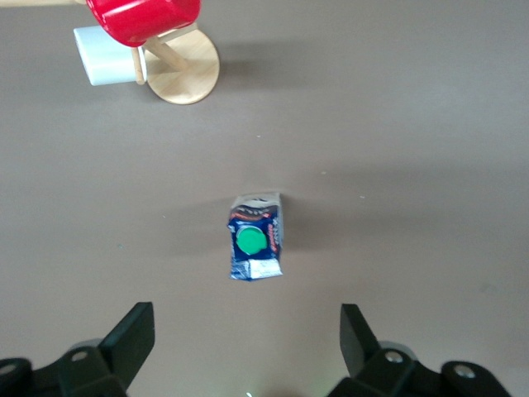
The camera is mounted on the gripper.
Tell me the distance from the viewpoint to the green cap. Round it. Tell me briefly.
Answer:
Its depth is about 39 cm.
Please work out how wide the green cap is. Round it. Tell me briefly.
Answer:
Just about 4 cm.
